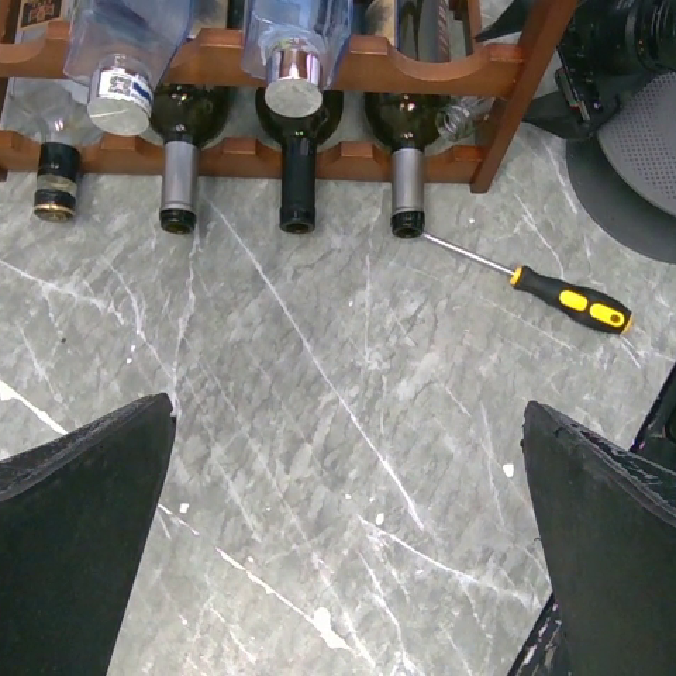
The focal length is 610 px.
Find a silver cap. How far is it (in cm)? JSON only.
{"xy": [292, 64], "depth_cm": 35.4}
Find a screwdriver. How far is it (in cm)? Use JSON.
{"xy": [595, 310], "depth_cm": 49.1}
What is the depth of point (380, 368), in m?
0.487
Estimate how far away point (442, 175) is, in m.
0.534
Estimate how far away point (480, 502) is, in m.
0.460
